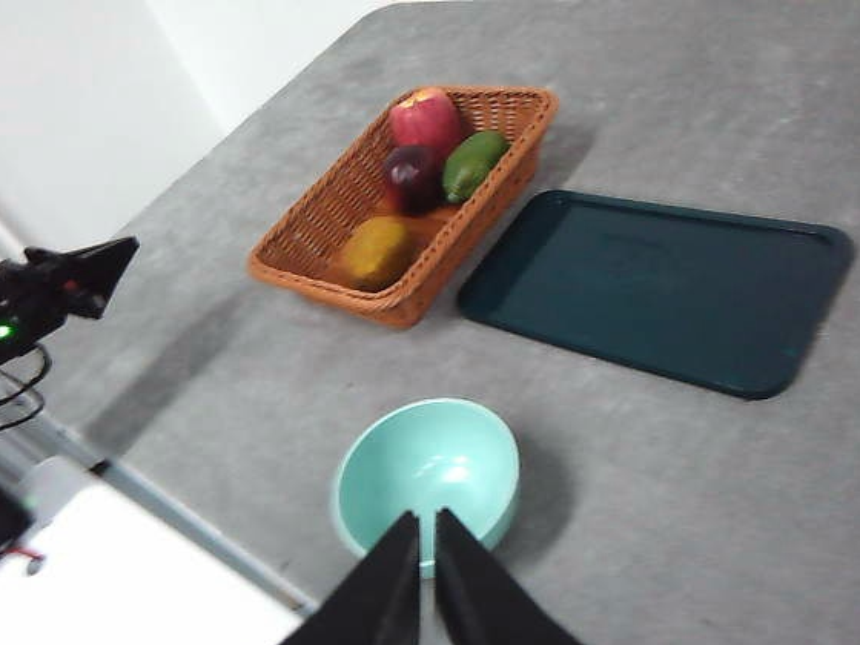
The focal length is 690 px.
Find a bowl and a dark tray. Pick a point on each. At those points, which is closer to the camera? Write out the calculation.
Bowl: pixel (427, 472), depth ≈ 48.2 cm
Dark tray: pixel (658, 289), depth ≈ 53.4 cm
Compare the depths: 48.2 < 53.4
Answer: bowl
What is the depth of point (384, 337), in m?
0.60
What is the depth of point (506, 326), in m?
0.56
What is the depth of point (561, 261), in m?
0.59
